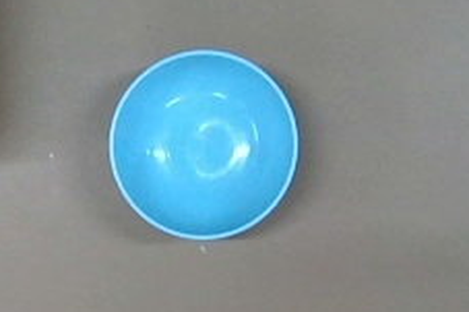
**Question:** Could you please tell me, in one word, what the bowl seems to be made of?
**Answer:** Plastic

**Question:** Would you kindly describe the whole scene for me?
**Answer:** A round, light blue bowl sits on a plain brownish-grey surface, seen from above. It looks empty, and its glossy inside shows several bright reflections. There is a darker, shadowy area at the left edge, and a few tiny pale specks are on the surface.

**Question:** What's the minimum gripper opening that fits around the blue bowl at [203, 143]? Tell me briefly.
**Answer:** Somewhere near 14.0 cm.

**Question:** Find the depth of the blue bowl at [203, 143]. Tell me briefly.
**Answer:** Approximately 61.5 cm.

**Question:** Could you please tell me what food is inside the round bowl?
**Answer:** The bowl appears to be empty, with no food in it.

